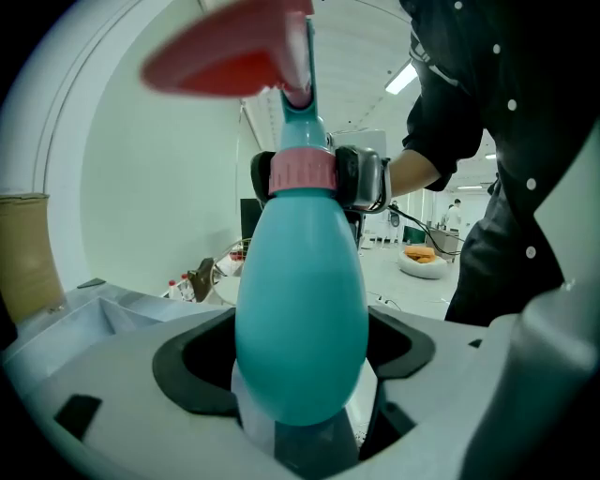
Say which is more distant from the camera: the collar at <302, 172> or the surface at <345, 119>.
the surface at <345, 119>
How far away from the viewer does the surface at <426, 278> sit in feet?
6.6 ft
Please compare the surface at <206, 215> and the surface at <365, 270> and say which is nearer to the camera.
the surface at <206, 215>
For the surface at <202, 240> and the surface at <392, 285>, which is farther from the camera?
the surface at <392, 285>
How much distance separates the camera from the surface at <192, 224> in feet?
3.0 ft
